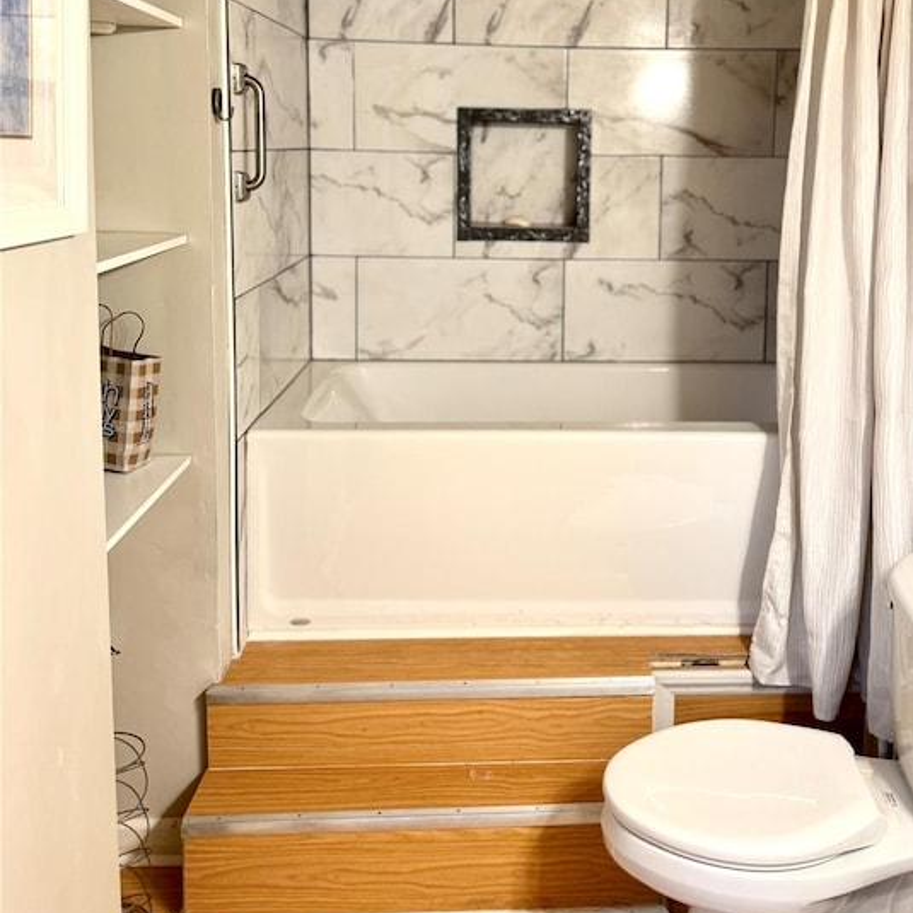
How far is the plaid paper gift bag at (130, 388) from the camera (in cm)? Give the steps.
Edges: (129, 310), (129, 473)
Actual size ≈ 30.9 cm
Size in the image = 473 - 310 = 163 px
Focal length ≈ 1250 px
Distance = focal length * actual size / size in the image = 1250 * 30.9 / 163 = 237.0 cm
